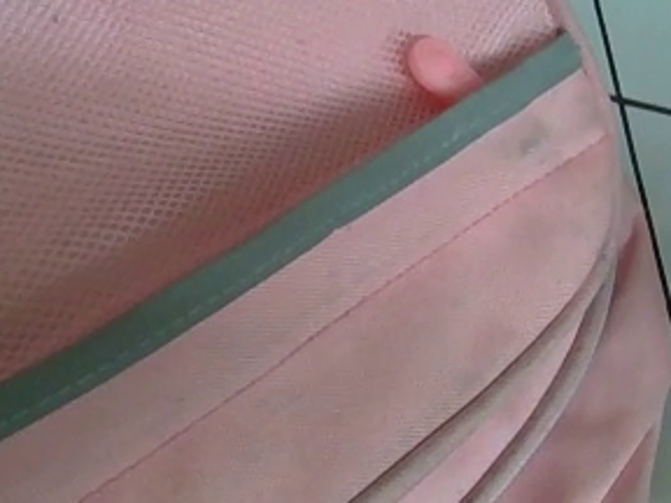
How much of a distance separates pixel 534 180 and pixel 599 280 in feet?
0.110

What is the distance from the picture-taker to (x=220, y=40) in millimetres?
186

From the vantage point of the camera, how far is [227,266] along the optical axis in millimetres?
166

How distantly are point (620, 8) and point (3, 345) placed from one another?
0.382m

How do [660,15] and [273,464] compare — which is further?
[660,15]

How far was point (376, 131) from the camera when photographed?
0.205 m

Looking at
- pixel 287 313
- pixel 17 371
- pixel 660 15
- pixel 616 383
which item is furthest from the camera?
pixel 660 15

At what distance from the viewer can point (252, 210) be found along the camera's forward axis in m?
0.182

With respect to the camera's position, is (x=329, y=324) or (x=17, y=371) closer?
(x=17, y=371)

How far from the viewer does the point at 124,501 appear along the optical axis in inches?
6.08

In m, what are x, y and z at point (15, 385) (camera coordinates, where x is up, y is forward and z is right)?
(-0.022, 0.144, -0.051)

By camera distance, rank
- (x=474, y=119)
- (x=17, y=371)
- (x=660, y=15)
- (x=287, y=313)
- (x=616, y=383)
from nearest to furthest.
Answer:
(x=17, y=371) → (x=287, y=313) → (x=474, y=119) → (x=616, y=383) → (x=660, y=15)

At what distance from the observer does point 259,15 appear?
0.631ft

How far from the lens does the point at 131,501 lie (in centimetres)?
15.5

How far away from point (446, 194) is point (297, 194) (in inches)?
1.33

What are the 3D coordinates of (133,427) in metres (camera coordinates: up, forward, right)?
(-0.030, 0.155, -0.035)

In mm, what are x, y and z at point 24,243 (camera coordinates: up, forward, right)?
(1, 155, -54)

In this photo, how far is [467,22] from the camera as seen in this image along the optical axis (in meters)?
0.224

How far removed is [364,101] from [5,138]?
8.2 centimetres

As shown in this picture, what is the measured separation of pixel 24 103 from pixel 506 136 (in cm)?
10.8

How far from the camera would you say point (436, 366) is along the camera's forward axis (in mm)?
196

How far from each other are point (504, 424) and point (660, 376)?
60 millimetres
